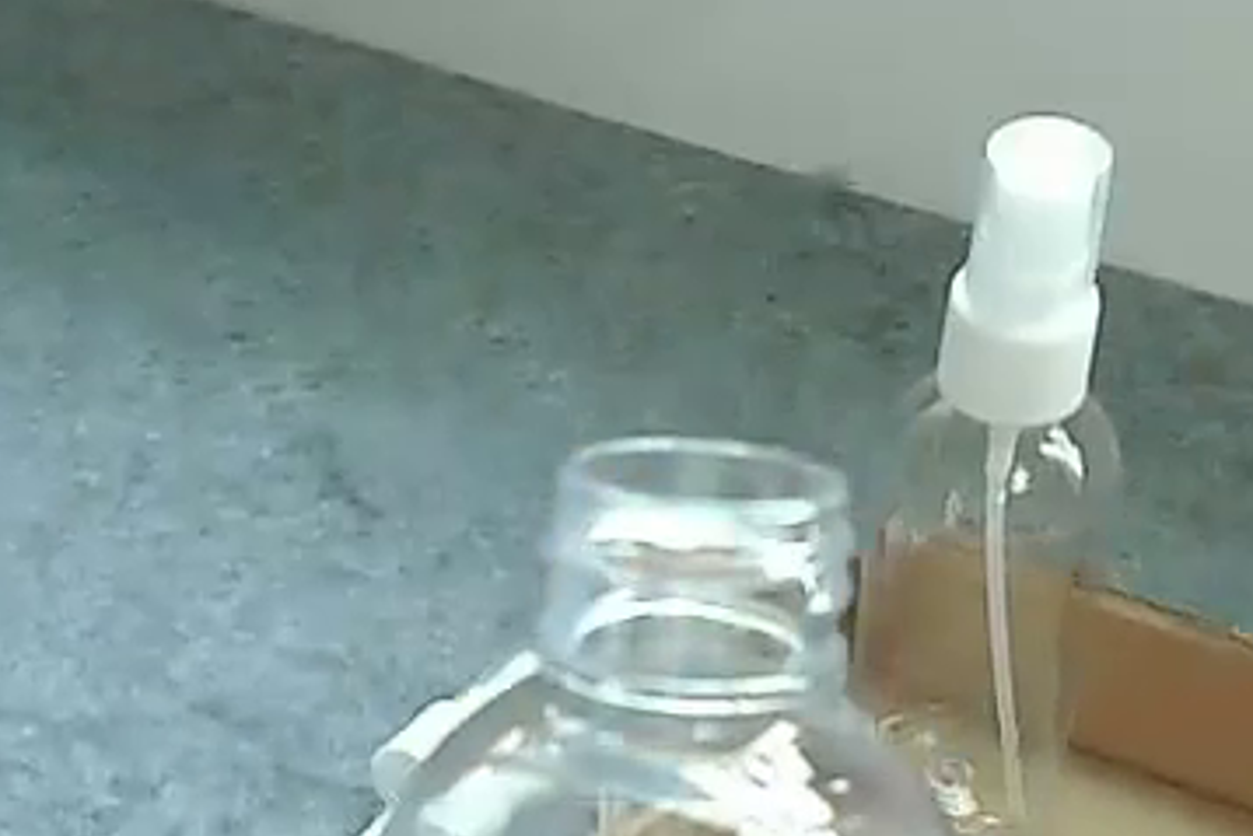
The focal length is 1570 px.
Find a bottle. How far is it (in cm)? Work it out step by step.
Position in the image: (1009, 473)
Edge pixels: (906, 454), (1114, 499)
Span in the image = sqrt((1114 - 906)^2 + (499 - 454)^2) = 213 px
True span: about 3.6 cm
Distance from the camera = focal length * true span / span in the image = 1570 * 3.6 / 213 = 26.5 cm
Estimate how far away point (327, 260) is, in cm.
45.7
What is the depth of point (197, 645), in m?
0.343
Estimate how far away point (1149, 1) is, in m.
0.410
